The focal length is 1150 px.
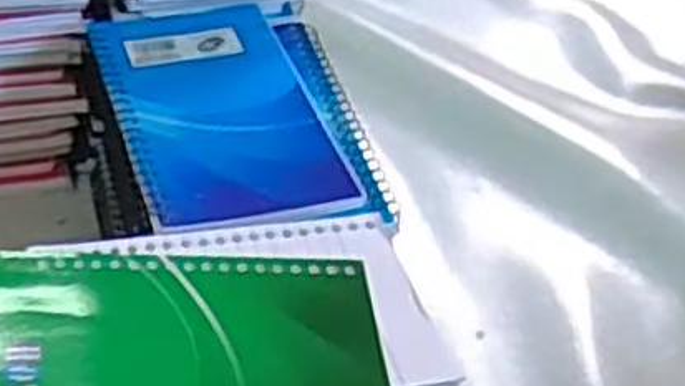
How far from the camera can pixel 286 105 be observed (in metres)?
0.48

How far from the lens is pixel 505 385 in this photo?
536 mm

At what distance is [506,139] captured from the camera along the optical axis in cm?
66.5

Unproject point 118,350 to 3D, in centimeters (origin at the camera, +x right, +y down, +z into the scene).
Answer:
(-7.2, 5.1, 36.9)

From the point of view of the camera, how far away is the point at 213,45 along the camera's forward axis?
50.2 centimetres

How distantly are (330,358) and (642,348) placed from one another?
0.756 feet

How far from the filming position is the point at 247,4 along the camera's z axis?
52.2cm

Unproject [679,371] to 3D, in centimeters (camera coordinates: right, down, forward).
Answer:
(15.4, 8.2, 55.9)

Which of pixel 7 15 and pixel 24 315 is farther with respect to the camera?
pixel 7 15

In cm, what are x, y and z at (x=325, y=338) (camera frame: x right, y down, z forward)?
(-0.6, 4.8, 38.7)

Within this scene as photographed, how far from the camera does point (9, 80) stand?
52.4 centimetres

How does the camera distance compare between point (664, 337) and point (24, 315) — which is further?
point (664, 337)

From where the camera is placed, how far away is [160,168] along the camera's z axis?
17.11 inches

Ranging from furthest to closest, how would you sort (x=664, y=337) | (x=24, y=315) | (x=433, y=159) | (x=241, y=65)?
(x=433, y=159)
(x=664, y=337)
(x=241, y=65)
(x=24, y=315)

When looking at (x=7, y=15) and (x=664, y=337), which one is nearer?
(x=7, y=15)

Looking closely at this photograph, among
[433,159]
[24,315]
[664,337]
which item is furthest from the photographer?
[433,159]

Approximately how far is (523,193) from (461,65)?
111 millimetres

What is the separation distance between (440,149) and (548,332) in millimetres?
127

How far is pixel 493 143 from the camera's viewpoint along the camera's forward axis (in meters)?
0.66

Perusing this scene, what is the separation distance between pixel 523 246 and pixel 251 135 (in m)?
0.20

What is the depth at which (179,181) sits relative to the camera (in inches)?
16.97

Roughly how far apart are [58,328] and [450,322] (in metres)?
0.23

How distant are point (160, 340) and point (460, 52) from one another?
394mm
